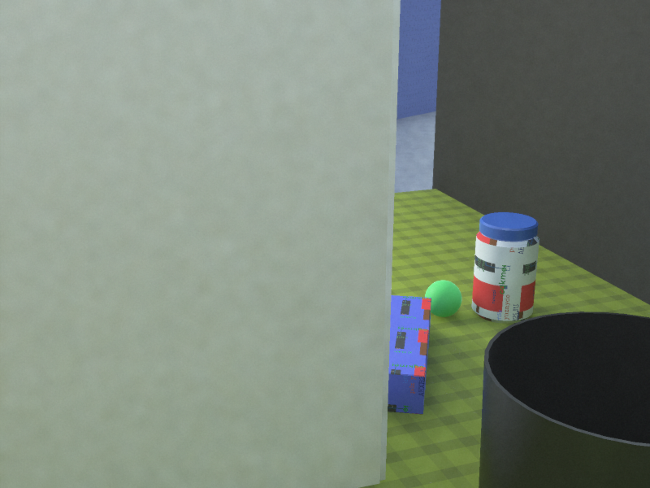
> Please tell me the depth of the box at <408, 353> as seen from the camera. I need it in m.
0.787 meters.
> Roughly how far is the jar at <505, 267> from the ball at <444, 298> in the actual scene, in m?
0.075 meters.
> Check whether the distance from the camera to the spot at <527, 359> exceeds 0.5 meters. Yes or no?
Yes.
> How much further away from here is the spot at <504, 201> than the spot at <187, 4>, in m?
0.763 meters.
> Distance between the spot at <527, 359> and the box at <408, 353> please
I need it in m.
0.135 meters.
